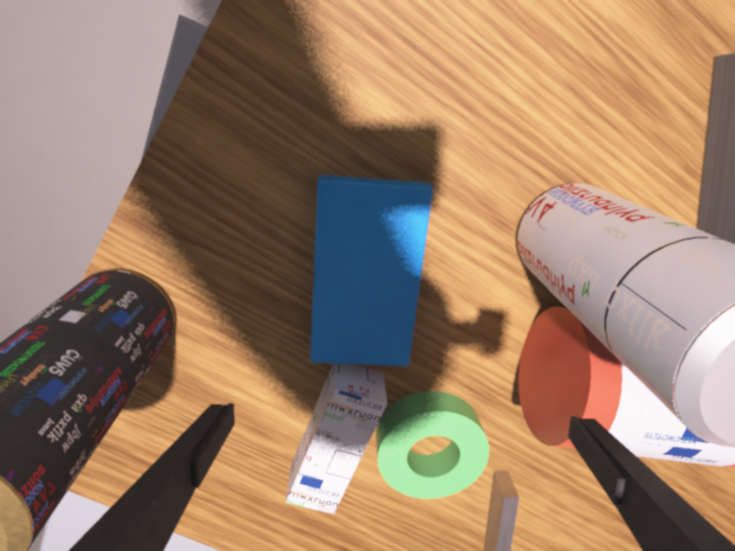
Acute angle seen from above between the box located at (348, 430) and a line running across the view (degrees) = 69
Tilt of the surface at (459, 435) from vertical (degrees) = 90
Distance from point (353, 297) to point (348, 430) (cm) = 7
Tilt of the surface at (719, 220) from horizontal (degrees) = 90
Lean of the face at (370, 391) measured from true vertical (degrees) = 0
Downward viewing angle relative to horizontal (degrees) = 67
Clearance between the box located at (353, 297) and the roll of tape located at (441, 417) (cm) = 3
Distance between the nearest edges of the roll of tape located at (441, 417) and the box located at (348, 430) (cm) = 1
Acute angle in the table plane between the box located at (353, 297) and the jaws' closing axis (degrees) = 86
